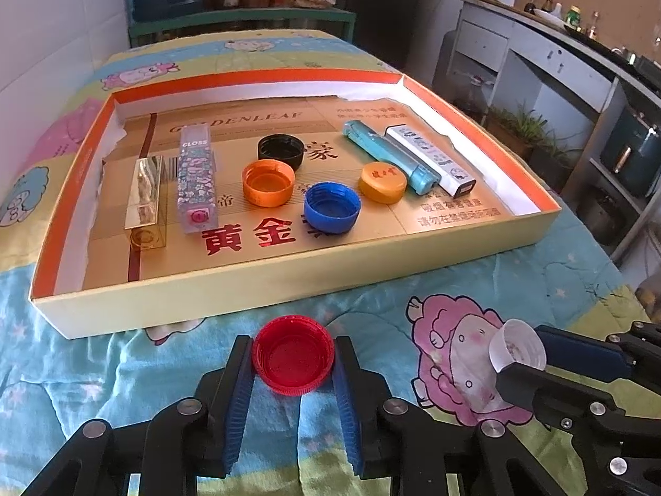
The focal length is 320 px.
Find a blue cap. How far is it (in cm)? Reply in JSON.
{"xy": [332, 206], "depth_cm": 17.8}
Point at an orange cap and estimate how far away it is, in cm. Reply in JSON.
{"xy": [381, 180], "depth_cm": 18.8}
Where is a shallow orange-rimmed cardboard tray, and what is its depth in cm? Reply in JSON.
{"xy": [509, 199], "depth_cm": 20.7}
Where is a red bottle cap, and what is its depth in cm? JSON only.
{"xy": [291, 350], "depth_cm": 12.5}
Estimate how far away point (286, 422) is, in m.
0.11
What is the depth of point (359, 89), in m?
0.30
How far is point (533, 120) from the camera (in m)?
1.03
